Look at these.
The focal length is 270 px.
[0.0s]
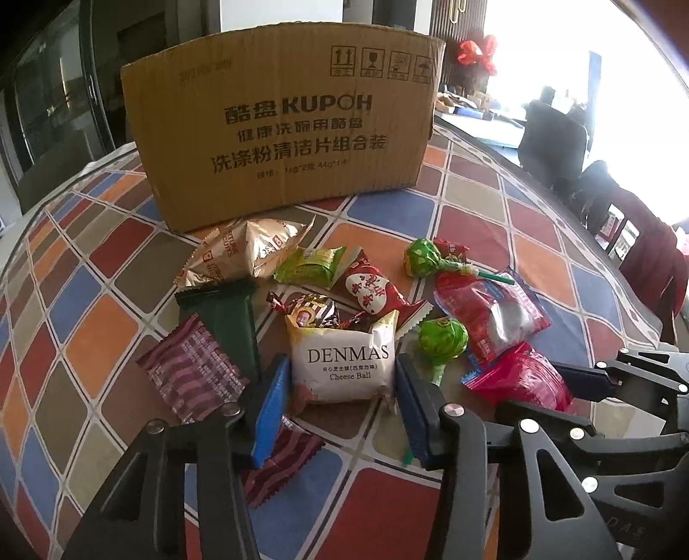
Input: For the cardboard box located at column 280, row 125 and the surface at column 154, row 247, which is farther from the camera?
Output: surface at column 154, row 247
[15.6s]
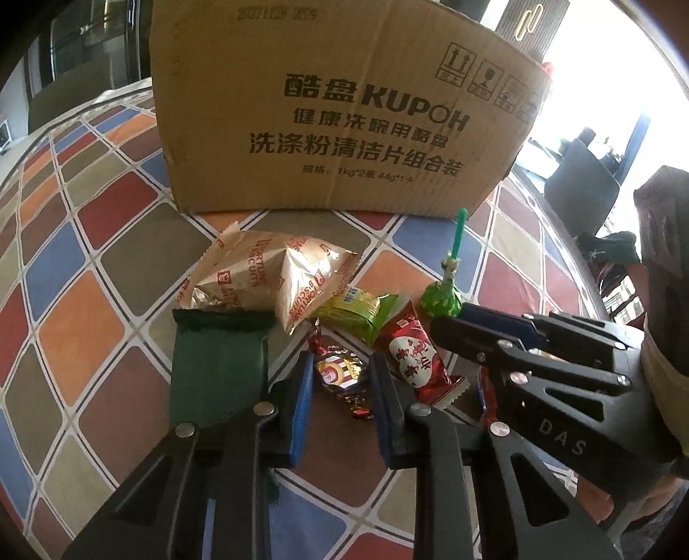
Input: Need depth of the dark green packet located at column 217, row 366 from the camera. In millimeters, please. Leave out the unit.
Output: 107
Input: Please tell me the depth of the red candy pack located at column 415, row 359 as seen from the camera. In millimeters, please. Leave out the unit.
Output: 120
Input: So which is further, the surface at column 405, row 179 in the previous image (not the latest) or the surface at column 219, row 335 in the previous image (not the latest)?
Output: surface at column 405, row 179 in the previous image (not the latest)
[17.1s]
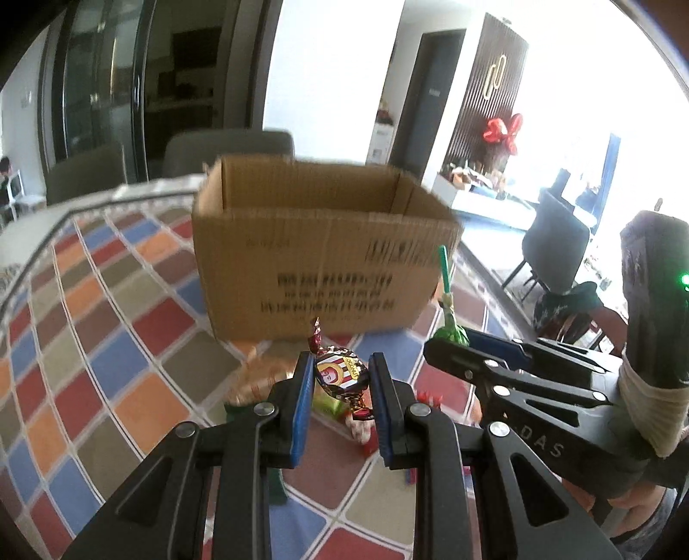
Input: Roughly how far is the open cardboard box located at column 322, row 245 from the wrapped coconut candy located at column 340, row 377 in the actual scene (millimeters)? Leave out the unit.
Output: 111
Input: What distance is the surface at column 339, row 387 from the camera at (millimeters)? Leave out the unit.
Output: 112
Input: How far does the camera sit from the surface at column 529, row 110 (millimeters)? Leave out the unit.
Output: 1797
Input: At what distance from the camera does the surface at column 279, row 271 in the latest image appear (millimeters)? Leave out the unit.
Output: 206
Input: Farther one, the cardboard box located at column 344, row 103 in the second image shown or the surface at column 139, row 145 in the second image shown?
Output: surface at column 139, row 145 in the second image shown
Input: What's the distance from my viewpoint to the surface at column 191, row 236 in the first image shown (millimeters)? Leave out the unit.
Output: 193
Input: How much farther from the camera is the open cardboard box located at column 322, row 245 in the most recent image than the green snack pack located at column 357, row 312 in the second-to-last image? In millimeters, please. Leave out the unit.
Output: 68
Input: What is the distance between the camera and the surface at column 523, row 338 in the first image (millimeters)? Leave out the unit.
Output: 134
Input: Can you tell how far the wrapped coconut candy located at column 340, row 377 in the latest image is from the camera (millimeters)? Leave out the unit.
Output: 114
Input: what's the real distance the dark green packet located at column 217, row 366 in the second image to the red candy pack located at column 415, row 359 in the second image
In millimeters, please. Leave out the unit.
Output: 92
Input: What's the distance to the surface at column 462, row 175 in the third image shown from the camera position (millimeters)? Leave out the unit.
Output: 2060
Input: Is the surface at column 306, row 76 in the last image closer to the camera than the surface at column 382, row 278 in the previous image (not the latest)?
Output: No.
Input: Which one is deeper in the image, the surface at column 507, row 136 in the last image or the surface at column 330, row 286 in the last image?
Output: surface at column 507, row 136 in the last image
